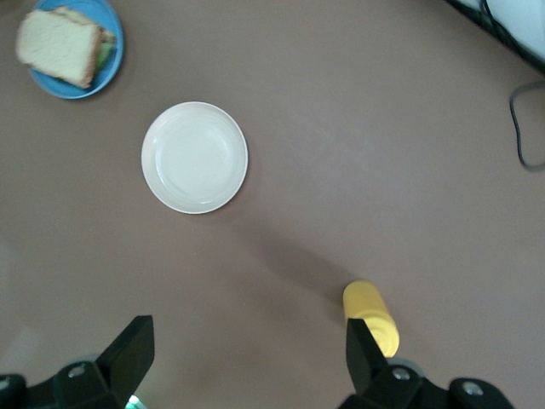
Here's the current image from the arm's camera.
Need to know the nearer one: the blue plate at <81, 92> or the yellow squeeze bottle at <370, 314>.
The yellow squeeze bottle
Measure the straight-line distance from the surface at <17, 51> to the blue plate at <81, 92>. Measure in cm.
Approximately 12.4 centimeters
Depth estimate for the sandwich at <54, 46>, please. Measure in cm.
Approximately 58.9 centimeters
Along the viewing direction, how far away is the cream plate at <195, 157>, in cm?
Approximately 60.6 centimeters
